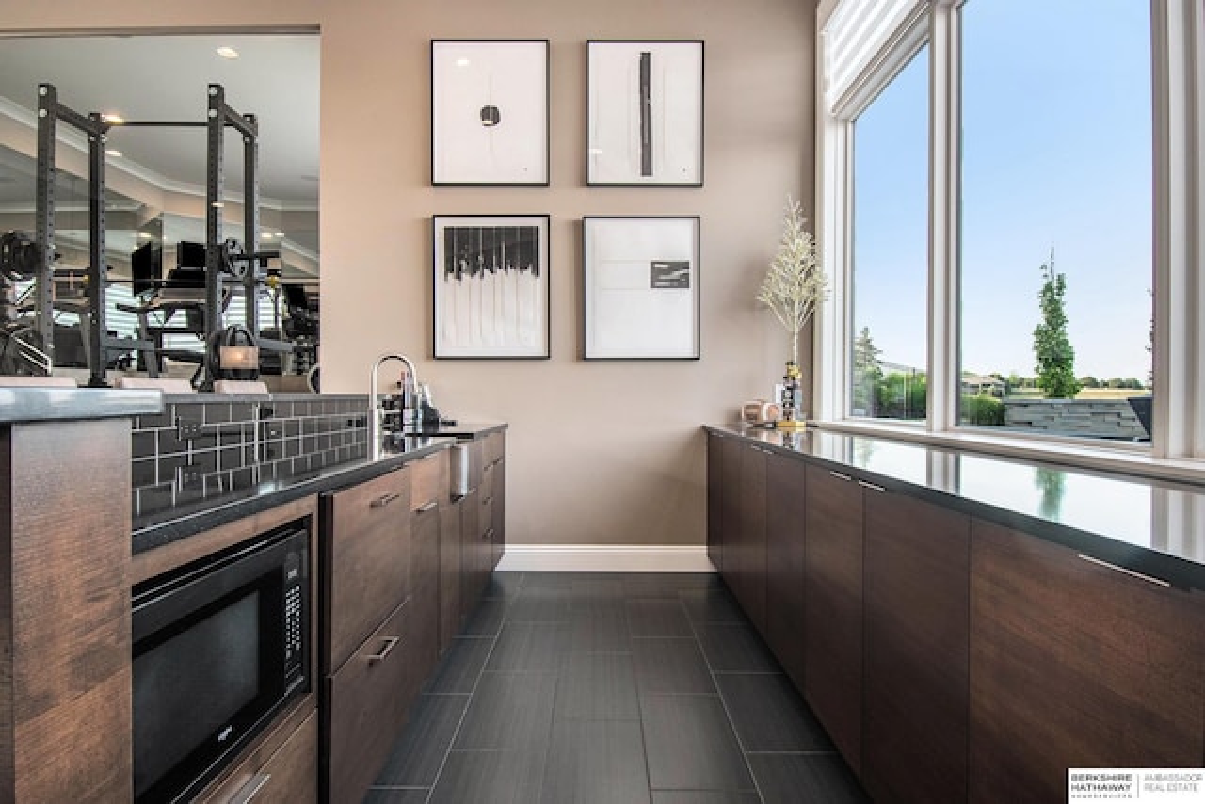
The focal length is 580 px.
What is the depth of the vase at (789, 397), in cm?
298.8
